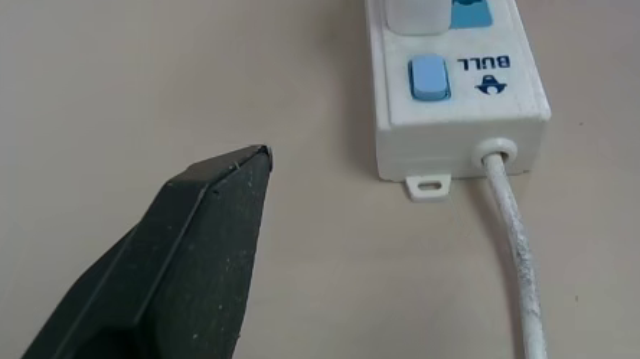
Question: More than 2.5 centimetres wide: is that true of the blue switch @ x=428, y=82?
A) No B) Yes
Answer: A

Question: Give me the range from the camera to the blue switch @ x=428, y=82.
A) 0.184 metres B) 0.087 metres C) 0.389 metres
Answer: A

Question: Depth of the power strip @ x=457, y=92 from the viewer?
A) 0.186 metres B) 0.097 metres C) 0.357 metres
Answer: A

